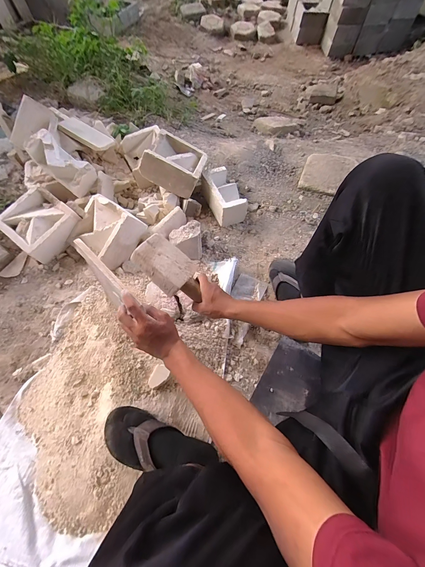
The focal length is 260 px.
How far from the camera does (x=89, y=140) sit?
100.9cm

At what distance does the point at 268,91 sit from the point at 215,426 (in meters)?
2.263

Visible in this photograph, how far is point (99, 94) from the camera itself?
1.285 meters

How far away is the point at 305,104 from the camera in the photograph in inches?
69.96

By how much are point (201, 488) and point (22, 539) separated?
56.2cm

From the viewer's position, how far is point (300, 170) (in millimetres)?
1070

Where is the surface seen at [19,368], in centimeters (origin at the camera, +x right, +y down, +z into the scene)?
(-55.6, 24.5, 73.6)

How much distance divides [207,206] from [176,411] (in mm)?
738

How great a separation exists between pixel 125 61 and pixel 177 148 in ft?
3.629

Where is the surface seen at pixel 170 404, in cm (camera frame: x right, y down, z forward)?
(-10.7, 30.8, 64.9)

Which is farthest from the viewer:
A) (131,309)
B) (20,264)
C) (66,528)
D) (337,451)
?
(20,264)

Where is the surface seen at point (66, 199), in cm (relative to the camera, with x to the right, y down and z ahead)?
(-54.2, -31.0, 94.3)

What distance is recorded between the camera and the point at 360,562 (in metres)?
0.181

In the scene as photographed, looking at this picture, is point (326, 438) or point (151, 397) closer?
point (326, 438)

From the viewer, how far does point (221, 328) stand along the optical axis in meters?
0.747

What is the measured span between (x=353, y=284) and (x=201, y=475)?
0.368 meters

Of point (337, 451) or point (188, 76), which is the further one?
point (188, 76)

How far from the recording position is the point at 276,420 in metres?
0.553

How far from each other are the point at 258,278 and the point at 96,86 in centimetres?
132.9

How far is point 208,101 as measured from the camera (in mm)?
1778

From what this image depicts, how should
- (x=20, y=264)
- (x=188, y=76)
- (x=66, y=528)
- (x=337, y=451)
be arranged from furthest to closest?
(x=188, y=76) → (x=20, y=264) → (x=66, y=528) → (x=337, y=451)

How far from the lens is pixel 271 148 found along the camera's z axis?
1203 mm

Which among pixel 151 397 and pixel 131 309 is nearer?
pixel 131 309
